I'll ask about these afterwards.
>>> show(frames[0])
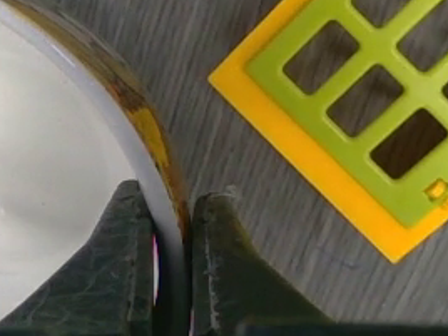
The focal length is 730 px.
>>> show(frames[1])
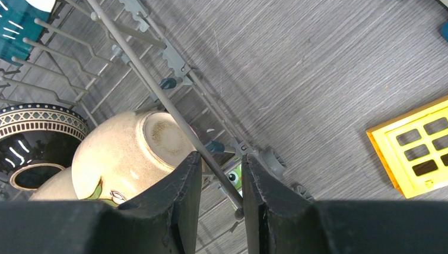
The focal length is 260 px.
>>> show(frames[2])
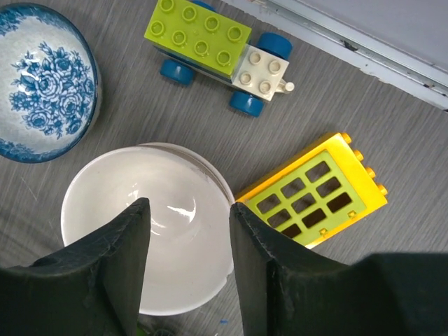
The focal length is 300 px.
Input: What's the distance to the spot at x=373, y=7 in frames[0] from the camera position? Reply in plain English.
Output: About 17.0 centimeters from the camera.
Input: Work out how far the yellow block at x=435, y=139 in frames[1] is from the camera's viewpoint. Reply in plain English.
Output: 21.0 centimeters, roughly.
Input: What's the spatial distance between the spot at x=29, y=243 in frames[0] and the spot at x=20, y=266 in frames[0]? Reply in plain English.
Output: They're about 0.6 centimeters apart.
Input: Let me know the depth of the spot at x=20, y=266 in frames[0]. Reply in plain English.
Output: I'd estimate 17.8 centimeters.
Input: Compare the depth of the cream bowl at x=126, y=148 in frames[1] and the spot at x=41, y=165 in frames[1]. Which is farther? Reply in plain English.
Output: The spot at x=41, y=165 in frames[1], it's more distant.
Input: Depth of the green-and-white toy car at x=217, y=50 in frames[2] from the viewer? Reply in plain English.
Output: 19.5 centimeters, roughly.
